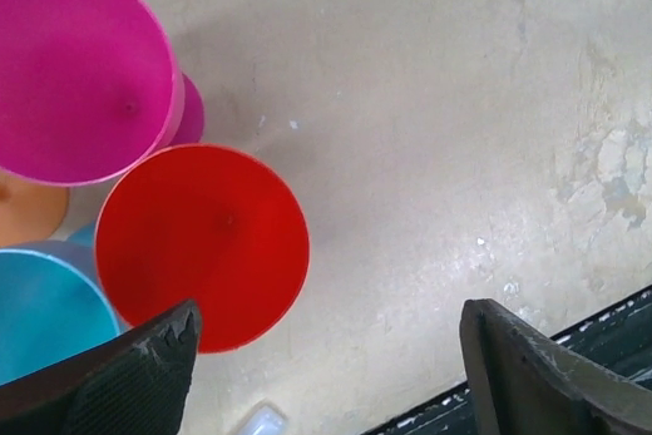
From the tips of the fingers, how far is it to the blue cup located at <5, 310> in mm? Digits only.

204

